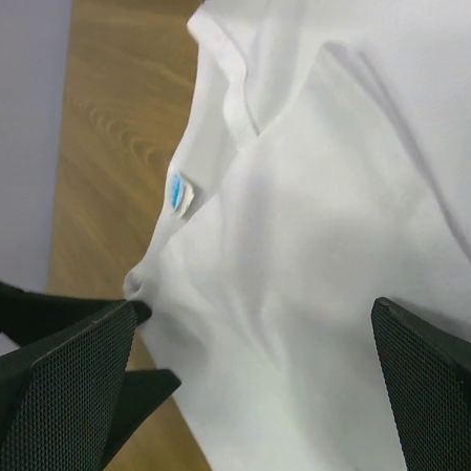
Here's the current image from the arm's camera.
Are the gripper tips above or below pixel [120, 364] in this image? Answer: In the image, the gripper tips are above pixel [120, 364].
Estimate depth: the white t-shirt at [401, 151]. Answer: It's roughly 14cm from the lens.
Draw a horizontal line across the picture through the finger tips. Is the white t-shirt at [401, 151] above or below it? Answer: In the picture, the white t-shirt at [401, 151] is above the finger tips.
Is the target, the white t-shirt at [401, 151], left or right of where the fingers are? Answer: My answer: right.
